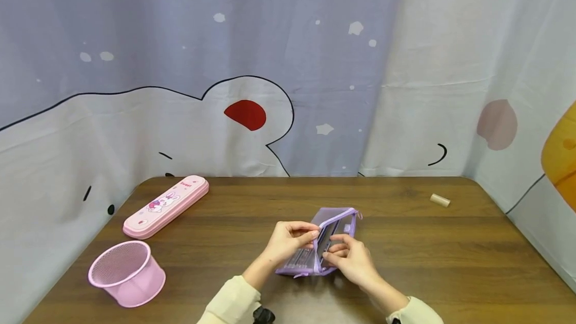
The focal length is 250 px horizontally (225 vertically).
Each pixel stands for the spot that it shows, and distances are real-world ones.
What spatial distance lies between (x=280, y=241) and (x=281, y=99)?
37.2 centimetres

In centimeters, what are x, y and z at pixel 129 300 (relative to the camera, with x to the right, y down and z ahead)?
(-28.0, 27.2, 47.5)

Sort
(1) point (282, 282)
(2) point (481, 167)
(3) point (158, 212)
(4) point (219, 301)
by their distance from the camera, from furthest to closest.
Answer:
1. (2) point (481, 167)
2. (3) point (158, 212)
3. (1) point (282, 282)
4. (4) point (219, 301)

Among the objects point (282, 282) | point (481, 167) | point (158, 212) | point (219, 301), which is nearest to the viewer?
point (219, 301)

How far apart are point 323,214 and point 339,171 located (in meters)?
0.209

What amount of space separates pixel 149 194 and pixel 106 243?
167mm

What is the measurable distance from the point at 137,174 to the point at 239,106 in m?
0.402

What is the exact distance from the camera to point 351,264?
1.389 ft

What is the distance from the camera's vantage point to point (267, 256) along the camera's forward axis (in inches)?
17.17

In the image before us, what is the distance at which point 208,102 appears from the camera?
63.1 cm

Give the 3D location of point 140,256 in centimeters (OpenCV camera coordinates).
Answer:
(-25.7, 18.2, 46.4)

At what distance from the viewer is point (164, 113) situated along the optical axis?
0.664 m

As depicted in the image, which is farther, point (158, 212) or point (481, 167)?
point (481, 167)

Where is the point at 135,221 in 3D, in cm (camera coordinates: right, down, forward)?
(-35.2, 15.1, 61.2)

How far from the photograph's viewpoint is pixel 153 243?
60.0 cm

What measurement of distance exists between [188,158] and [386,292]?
627 mm

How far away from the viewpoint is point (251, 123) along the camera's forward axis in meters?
0.670

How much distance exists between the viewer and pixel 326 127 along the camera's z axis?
66.9 cm

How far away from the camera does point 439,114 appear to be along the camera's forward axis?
0.627 meters

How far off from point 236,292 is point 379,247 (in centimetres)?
33.4

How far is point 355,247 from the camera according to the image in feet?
1.480

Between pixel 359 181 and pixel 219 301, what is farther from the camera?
pixel 359 181

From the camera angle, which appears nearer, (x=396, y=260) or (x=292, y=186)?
(x=396, y=260)
